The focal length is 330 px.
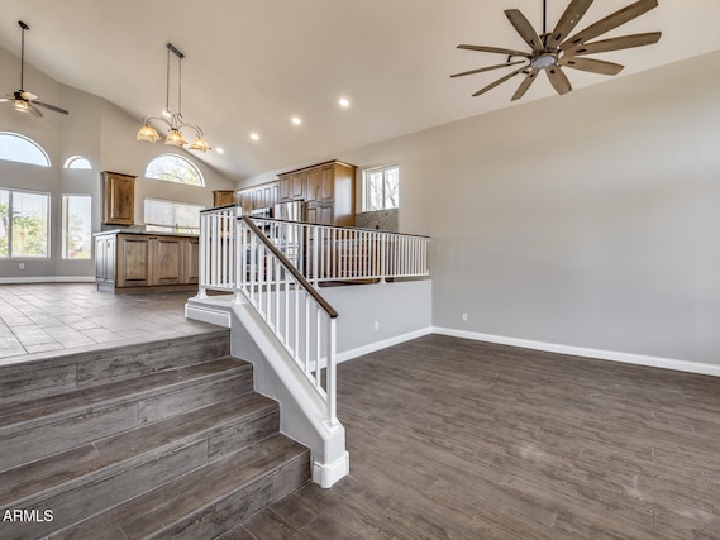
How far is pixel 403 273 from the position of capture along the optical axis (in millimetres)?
5483

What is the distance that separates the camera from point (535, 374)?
12.5 feet

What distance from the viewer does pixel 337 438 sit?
6.66 feet

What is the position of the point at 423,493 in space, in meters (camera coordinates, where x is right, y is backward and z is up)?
(0.36, -1.87, -1.26)

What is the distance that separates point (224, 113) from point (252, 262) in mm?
6232

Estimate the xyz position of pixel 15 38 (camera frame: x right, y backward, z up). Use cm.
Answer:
(-691, -691, 466)

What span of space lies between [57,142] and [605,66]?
1096cm

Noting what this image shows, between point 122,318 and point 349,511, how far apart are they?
2.86m

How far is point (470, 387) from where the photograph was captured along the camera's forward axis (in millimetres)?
3442

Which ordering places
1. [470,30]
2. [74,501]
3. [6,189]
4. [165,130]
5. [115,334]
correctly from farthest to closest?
[165,130] > [6,189] > [470,30] > [115,334] > [74,501]

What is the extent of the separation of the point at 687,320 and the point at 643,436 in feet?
7.72

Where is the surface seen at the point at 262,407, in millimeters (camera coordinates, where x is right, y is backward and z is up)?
(-637, -2214, -906)

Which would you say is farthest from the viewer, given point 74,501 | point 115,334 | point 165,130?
point 165,130

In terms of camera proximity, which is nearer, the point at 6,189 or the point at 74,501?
the point at 74,501

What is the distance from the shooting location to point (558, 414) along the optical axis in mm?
2832

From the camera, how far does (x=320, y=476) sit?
1970 mm

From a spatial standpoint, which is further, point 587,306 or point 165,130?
point 165,130

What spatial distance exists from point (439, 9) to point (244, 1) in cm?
262

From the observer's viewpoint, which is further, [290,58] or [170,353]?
[290,58]

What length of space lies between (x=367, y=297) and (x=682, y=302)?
383cm

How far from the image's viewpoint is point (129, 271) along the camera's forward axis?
585 cm

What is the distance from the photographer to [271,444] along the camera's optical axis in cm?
211

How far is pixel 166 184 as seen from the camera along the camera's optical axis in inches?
370
